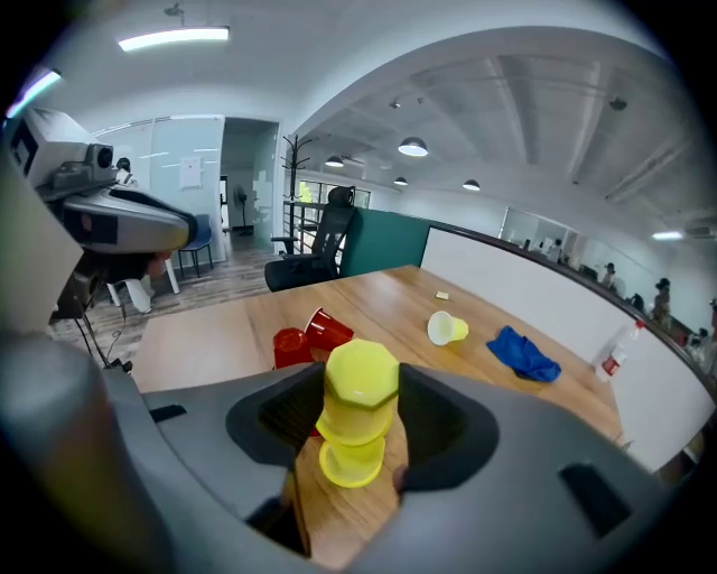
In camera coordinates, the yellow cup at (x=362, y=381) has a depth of 9.2 cm.
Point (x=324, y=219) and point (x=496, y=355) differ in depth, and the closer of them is point (x=496, y=355).
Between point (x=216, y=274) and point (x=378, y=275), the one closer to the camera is point (x=378, y=275).
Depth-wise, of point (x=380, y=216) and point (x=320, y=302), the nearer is point (x=320, y=302).
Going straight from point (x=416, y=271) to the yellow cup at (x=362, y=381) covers 71.6 cm.
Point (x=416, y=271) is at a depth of 75.2 cm.
